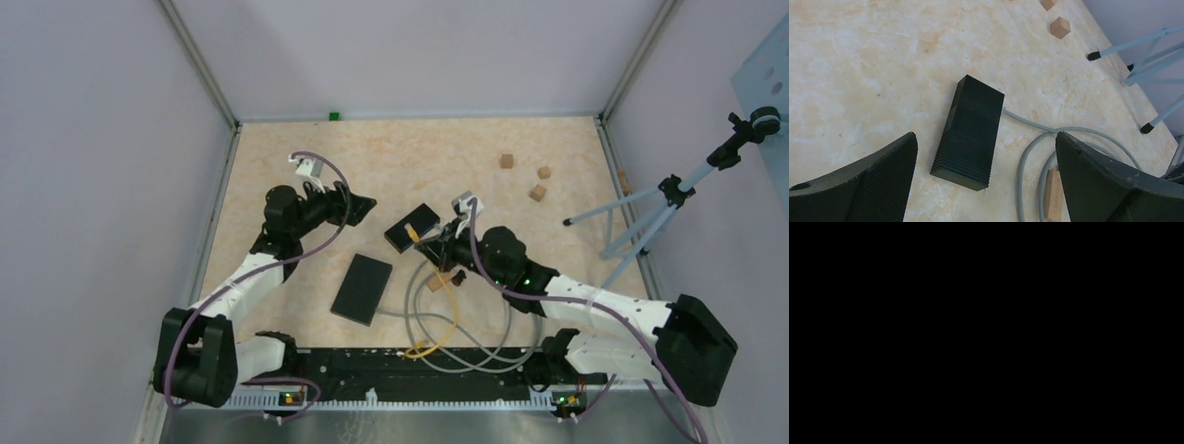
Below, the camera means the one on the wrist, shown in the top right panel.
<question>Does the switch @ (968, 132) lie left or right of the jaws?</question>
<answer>left</answer>
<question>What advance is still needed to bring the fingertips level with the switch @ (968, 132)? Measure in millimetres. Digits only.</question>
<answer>99</answer>
